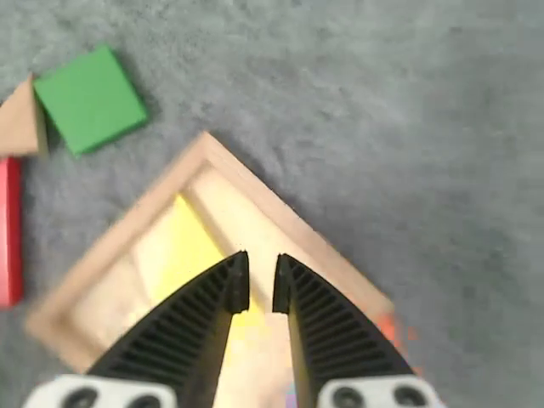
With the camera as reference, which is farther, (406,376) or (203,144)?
(203,144)

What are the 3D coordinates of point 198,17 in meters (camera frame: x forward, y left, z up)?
(0.171, 0.036, 0.083)

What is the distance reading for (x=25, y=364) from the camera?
0.597ft

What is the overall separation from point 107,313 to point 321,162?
122mm

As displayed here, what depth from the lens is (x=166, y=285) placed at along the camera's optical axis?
180 millimetres

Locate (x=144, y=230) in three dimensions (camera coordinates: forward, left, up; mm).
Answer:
(177, 62, -12)

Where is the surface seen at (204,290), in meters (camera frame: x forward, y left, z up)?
(0.105, 0.021, -0.023)

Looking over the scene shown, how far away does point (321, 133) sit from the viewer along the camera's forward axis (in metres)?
0.180

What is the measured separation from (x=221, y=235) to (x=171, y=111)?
6.1cm

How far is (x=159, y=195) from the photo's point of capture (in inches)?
6.93

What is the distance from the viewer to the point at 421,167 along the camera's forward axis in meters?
0.185

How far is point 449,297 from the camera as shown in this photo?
0.194 meters

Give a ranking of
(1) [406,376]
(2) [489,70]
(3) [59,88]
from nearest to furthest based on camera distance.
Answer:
(1) [406,376]
(3) [59,88]
(2) [489,70]

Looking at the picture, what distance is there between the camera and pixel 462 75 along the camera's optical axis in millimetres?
182

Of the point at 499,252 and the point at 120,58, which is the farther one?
the point at 499,252

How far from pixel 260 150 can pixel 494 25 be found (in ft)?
0.413

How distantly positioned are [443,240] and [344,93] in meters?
0.087

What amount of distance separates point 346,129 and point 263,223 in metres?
0.059

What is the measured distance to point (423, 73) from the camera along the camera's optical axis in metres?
0.181

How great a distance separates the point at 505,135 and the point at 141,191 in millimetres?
176

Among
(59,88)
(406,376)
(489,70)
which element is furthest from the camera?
(489,70)

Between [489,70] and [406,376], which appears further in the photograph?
[489,70]

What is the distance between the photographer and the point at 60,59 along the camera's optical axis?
16.9 cm
